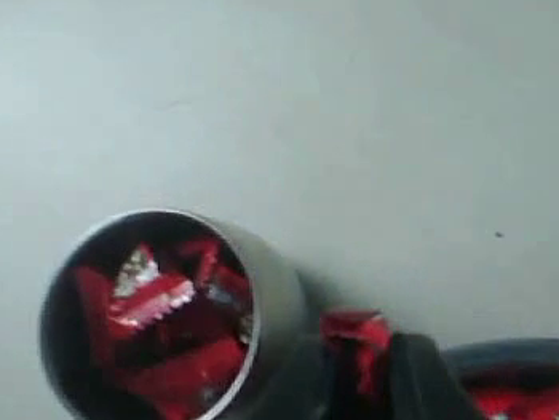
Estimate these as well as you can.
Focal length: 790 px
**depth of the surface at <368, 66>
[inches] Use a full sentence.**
Measured from the camera, the surface at <368, 66> is 12.5 inches away.

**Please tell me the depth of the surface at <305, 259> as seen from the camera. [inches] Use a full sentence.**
The z-distance from the camera to the surface at <305, 259> is 12.1 inches.

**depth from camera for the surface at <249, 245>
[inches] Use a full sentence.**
The estimated depth of the surface at <249, 245> from the camera is 9.9 inches.

